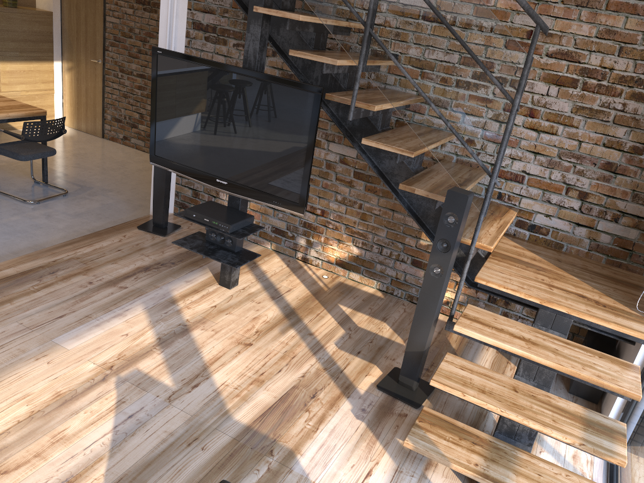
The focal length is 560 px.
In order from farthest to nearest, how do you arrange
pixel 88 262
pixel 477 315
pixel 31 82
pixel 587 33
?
pixel 31 82, pixel 88 262, pixel 587 33, pixel 477 315

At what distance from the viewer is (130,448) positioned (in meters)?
2.47

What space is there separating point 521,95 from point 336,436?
1.85m

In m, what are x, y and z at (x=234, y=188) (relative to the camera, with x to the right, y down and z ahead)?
(-0.54, -0.39, 3.48)

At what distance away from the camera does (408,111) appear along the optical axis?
9.28 feet

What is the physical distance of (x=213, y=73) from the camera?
130 inches

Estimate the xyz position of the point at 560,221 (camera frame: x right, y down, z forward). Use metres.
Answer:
(1.52, -0.19, 3.57)

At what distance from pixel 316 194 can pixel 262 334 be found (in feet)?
4.31

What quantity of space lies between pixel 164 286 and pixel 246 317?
0.64 meters

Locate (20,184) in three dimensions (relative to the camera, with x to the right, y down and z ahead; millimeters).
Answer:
(-3022, -656, 5588)

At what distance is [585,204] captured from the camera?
11.4 ft

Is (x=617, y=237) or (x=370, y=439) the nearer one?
(x=370, y=439)

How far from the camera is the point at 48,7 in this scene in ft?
23.7

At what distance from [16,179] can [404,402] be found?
469cm

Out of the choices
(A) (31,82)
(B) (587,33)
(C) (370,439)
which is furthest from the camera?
(A) (31,82)

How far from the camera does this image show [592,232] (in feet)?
11.5

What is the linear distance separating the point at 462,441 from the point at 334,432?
618mm

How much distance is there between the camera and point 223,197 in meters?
4.73

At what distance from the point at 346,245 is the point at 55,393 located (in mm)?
2317

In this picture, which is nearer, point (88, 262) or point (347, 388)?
point (347, 388)

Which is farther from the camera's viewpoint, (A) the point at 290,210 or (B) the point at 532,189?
(B) the point at 532,189

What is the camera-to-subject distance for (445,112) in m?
2.75

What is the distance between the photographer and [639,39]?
10.2ft
